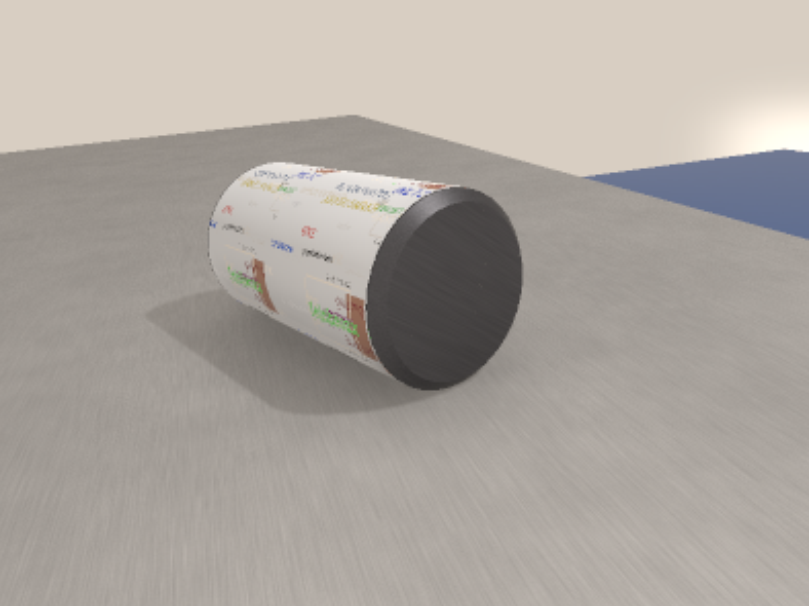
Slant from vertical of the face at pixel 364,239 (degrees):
40
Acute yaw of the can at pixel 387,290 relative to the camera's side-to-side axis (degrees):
51
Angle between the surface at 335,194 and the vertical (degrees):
66
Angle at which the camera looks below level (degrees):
20
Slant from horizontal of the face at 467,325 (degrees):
90
